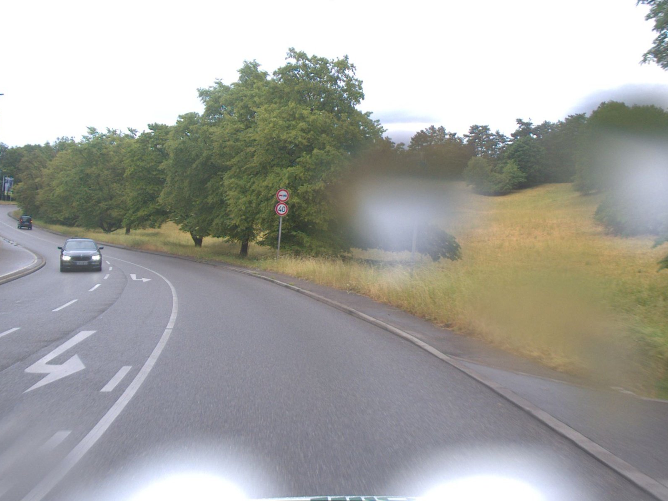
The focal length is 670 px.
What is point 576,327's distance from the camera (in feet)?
35.7

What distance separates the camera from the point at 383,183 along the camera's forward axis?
119 ft

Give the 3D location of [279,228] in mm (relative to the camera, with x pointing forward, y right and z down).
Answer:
(35574, -2868, -1096)

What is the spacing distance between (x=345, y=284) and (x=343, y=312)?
6.22 metres

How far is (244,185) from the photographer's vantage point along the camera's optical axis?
37754 millimetres

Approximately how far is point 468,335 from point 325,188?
2660 centimetres

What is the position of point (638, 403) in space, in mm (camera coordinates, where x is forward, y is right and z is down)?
(6753, 3041, 1454)

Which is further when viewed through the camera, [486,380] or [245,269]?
[245,269]

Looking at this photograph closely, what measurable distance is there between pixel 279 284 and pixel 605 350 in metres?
15.9

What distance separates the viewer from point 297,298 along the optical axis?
18.1 metres

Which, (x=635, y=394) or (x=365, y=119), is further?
(x=365, y=119)

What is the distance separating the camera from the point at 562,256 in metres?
47.1

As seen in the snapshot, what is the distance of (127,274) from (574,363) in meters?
23.8

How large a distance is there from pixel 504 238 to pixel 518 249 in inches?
384

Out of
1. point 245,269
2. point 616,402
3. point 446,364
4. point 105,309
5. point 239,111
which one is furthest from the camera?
point 239,111

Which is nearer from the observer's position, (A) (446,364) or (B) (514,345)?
(A) (446,364)

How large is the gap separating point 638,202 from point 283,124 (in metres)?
23.3

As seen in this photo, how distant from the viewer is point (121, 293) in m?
20.4

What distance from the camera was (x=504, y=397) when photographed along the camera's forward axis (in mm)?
6860

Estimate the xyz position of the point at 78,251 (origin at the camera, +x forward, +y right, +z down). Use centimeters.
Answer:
(3209, -1219, 3)

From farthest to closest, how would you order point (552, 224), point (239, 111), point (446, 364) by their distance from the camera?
point (552, 224) → point (239, 111) → point (446, 364)

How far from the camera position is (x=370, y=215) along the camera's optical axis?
119 ft

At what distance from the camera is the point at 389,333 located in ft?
38.1
